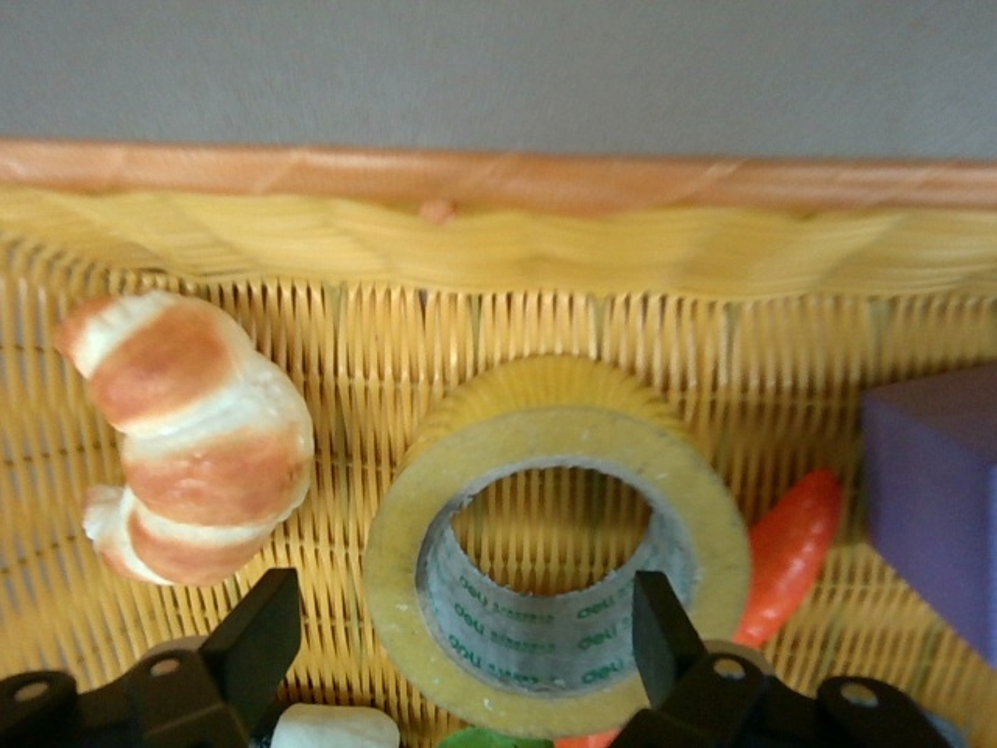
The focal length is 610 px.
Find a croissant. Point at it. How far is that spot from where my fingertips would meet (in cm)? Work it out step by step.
Where the fingertips would meet: at (465, 609), depth ≈ 16.4 cm
Croissant: at (197, 429), depth ≈ 16.6 cm
Ahead = object depth - fingertip depth = 16.6 - 16.4 = 0.2 cm
Right of the fingertips ≈ -7.4 cm
Down from the fingertips ≈ -4.9 cm
Total distance = √(ahead² + right² + down²) = √(0.2² + (-7.4)² + (-4.9)²) = 8.9 cm
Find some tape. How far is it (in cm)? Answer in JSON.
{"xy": [561, 438], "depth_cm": 15.9}
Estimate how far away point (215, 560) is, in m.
0.186
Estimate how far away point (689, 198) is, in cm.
13.2
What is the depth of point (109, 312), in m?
0.174
